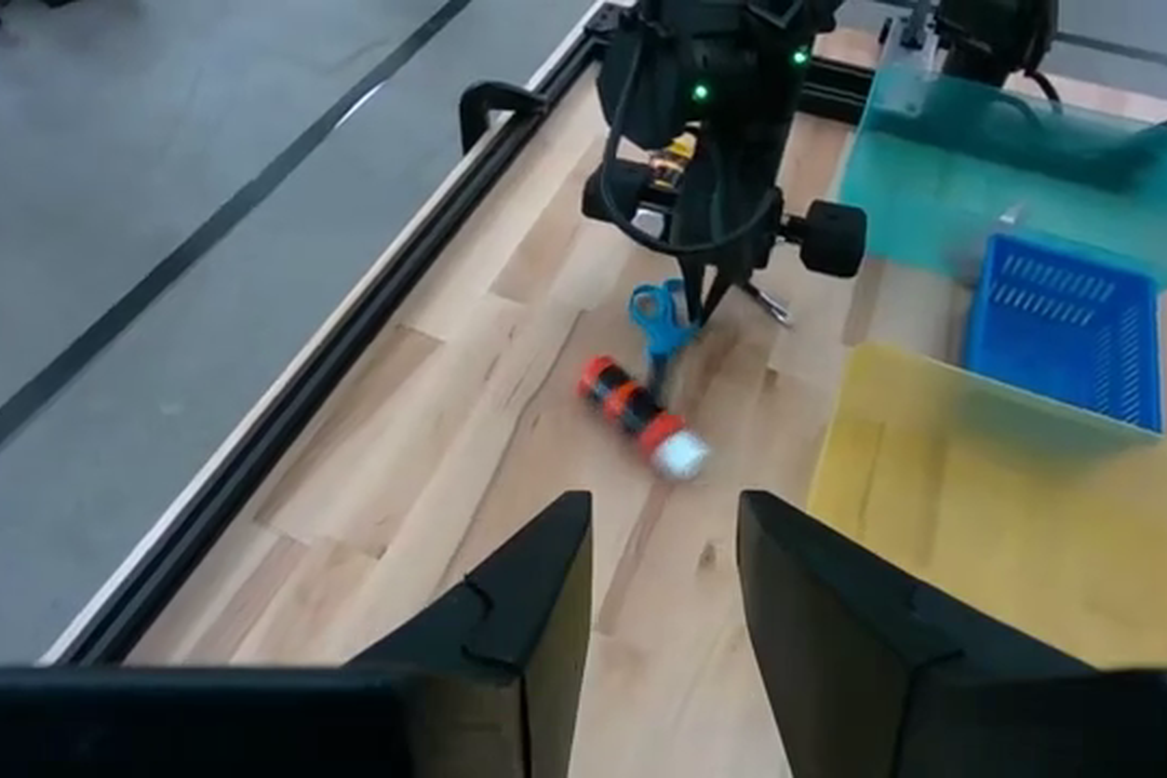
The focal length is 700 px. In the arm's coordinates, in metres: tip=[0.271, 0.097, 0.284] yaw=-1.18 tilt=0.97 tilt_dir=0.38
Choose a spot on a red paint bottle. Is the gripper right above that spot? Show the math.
Red paint bottle: pixel (634, 407)
Spot straight below the gripper: (616, 777)
Error right in the picture ≈ 0.012 m
Error up in the picture ≈ 0.210 m
Picture right, in the arm's axes = (cos(yaw), sin(yaw)) = (cos(-1.18), sin(-1.18)) = (0.381, -0.925)
Picture up, in the arm's axes = (-sin(yaw), cos(yaw)) = (0.925, 0.381)
Move = error right × picture right + error up × picture up = 0.012 × (0.381, -0.925) + 0.210 × (0.925, 0.381) = (0.199, 0.069) m
Goal = tip + move = (0.271, 0.097) + (0.199, 0.069) = (0.470, 0.166) m
Distance to move = √(0.199² + 0.069²) = 0.211 m
Lined up (within 0.02 m)? 0.211 ≥ 0.02, so no
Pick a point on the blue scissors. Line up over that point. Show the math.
Blue scissors: pixel (660, 320)
Spot straight below the gripper: (616, 777)
Error right in the picture ≈ 0.031 m
Error up in the picture ≈ 0.281 m
Picture right, in the arm's axes = (cos(yaw), sin(yaw)) = (cos(-1.18), sin(-1.18)) = (0.381, -0.925)
Picture up, in the arm's axes = (-sin(yaw), cos(yaw)) = (0.925, 0.381)
Move = error right × picture right + error up × picture up = 0.031 × (0.381, -0.925) + 0.281 × (0.925, 0.381) = (0.272, 0.078) m
Goal = tip + move = (0.271, 0.097) + (0.272, 0.078) = (0.543, 0.175) m
Distance to move = √(0.272² + 0.078²) = 0.283 m
Lined up before moving (within 0.02 m)? 0.283 ≥ 0.02, so no
